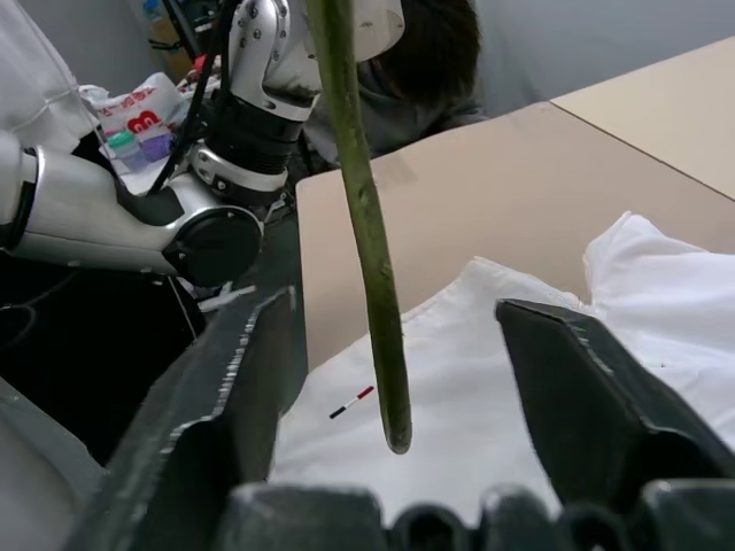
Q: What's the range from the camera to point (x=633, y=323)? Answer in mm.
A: about 285 mm
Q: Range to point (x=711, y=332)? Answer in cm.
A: about 26.1 cm
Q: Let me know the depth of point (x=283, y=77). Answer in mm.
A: about 261 mm
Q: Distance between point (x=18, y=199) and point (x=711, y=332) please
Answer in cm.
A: about 39.7 cm
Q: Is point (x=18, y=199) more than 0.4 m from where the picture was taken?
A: no
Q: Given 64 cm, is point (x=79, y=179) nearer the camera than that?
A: yes
